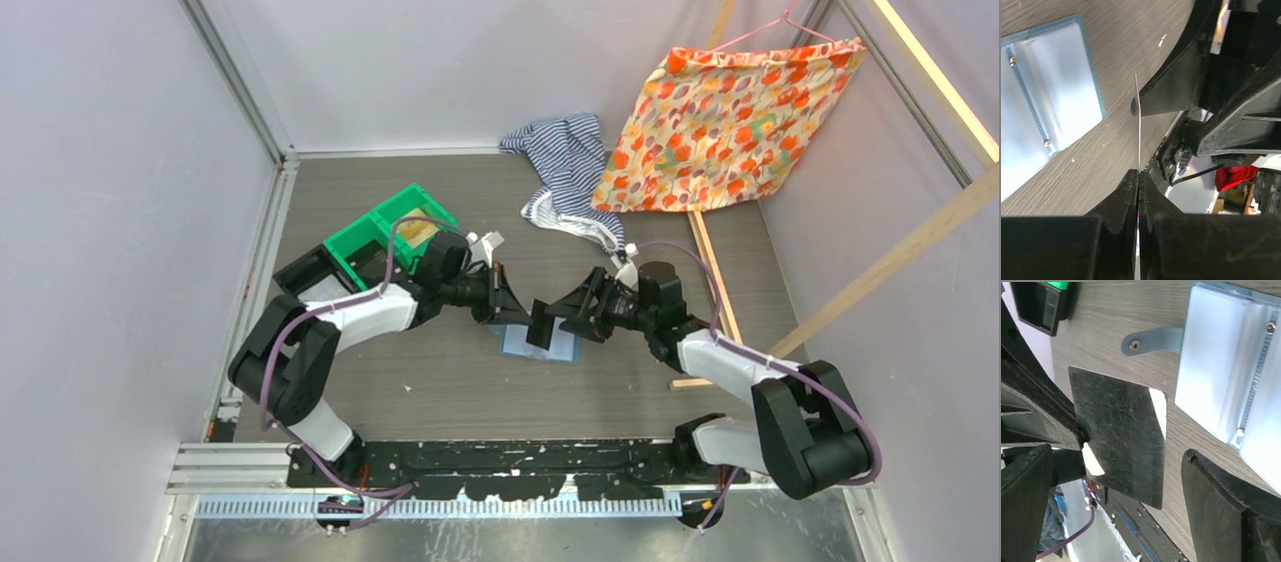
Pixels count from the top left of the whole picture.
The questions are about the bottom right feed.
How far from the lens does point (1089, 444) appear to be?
181 mm

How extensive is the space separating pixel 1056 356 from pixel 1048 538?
2.317ft

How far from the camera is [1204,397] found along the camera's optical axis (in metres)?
0.237

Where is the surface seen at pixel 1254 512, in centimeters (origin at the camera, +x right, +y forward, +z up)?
(2.6, 7.5, -2.1)

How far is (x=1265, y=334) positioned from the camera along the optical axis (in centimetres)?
18.0

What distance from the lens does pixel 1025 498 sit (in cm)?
10.6

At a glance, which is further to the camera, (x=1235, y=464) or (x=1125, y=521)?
(x=1125, y=521)

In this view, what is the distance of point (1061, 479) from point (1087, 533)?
0.795 ft

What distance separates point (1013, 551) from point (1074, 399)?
0.087 metres

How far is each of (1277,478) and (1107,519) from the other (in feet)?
1.338

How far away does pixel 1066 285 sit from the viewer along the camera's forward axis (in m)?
0.428

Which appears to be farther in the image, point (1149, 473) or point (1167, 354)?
point (1167, 354)

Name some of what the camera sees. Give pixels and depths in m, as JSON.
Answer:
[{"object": "dark credit card", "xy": [1123, 432], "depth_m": 0.161}]

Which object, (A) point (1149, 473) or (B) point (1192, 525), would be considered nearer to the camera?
(B) point (1192, 525)

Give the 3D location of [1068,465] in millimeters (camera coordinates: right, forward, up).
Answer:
(-128, 552, -77)

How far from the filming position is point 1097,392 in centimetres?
15.3

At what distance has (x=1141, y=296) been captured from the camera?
0.303 metres

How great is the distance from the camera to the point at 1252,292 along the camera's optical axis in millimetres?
188
